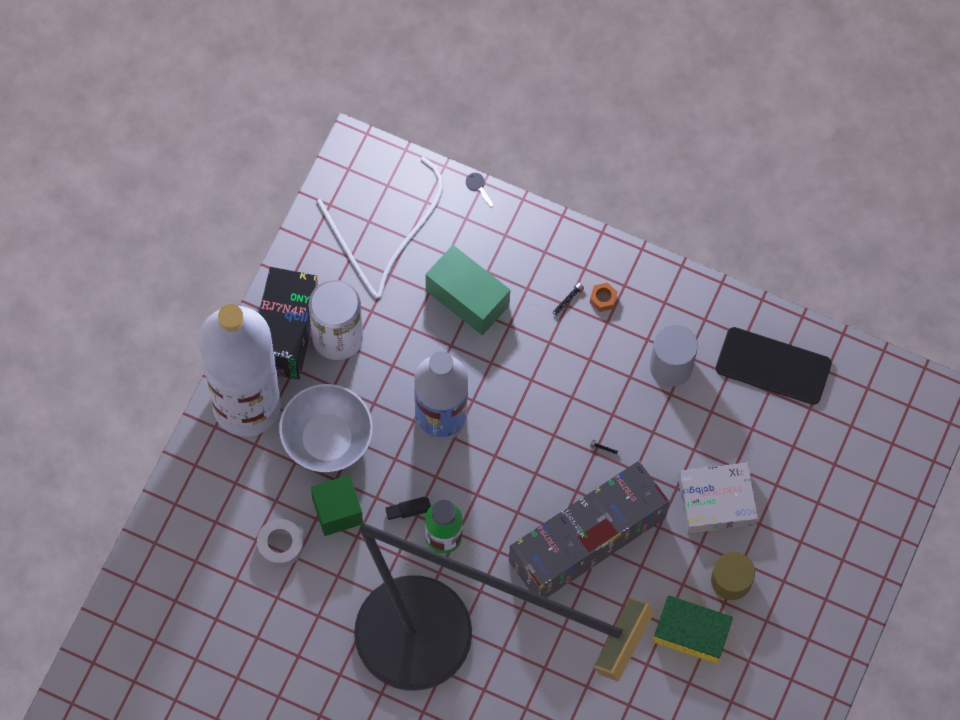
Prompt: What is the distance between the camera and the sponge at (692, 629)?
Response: 367 centimetres

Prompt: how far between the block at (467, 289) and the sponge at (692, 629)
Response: 53 centimetres

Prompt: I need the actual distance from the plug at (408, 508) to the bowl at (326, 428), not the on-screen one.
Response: 16 centimetres

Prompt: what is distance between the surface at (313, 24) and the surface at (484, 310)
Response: 131 centimetres

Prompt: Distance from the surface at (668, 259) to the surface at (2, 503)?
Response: 132 centimetres

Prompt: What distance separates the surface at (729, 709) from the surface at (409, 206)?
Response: 79 centimetres

